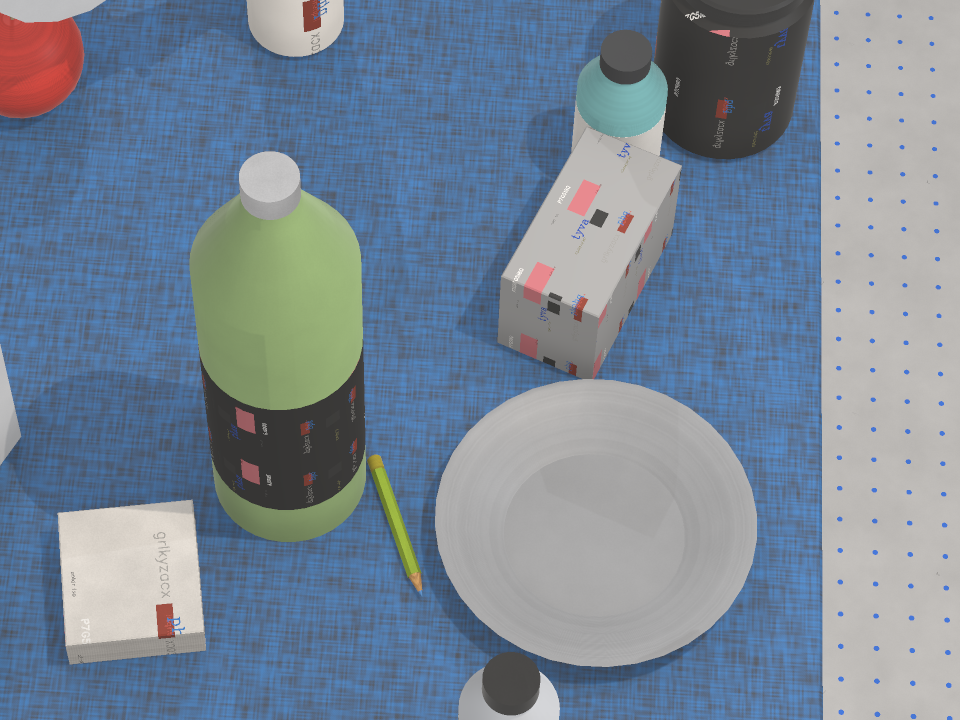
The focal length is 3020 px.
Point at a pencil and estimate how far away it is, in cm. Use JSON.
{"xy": [395, 521], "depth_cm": 172.4}
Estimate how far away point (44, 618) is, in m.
1.697
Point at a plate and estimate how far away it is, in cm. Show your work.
Pixel: (596, 522)
Edges: (435, 523), (756, 523)
Apparent size = 756 - 435 = 321 px
Real size ~ 18.2 cm
Distance from the camera = focal length * real size / apparent size = 3020 * 18.2 / 321 = 171.2 cm
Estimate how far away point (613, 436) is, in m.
1.754
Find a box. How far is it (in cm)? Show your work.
Pixel: (131, 582)
Edges: (123, 506), (136, 657)
Apparent size = sqrt((136 - 123)**2 + (657 - 506)**2) = 152 px
Real size ~ 8.6 cm
Distance from the camera = focal length * real size / apparent size = 3020 * 8.6 / 152 = 170.9 cm
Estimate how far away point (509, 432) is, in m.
1.745
